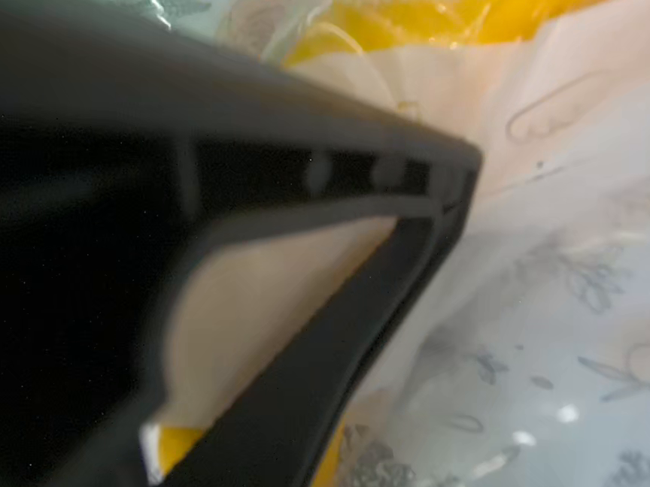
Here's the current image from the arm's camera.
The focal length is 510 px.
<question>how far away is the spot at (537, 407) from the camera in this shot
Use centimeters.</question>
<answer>Approximately 9.2 cm</answer>
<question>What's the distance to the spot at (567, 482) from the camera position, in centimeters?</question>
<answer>Approximately 8.8 cm</answer>
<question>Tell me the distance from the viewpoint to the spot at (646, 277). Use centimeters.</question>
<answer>Approximately 9.1 cm</answer>
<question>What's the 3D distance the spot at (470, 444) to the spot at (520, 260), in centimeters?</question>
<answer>Approximately 3.3 cm</answer>
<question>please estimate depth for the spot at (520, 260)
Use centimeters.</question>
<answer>Approximately 9.7 cm</answer>
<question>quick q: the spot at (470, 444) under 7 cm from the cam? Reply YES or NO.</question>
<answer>NO</answer>
